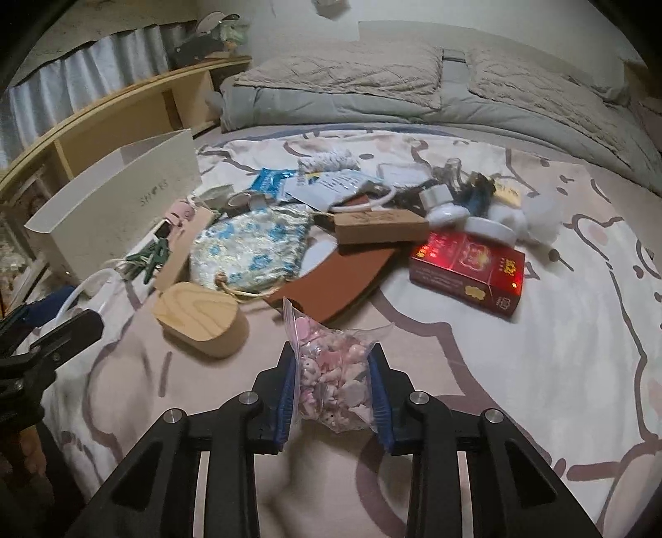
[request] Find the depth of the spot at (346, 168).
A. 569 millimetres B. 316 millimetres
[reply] B.
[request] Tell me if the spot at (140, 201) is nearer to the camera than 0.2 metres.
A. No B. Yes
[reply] A.
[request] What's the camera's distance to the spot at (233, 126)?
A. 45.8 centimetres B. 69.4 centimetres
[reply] B.
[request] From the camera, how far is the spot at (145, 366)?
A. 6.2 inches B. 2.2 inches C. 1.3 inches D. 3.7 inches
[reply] A.
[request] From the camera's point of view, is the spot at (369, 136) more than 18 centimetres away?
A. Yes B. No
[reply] A.
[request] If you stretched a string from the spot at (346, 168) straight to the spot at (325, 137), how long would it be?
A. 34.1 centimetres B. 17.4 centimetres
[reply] B.
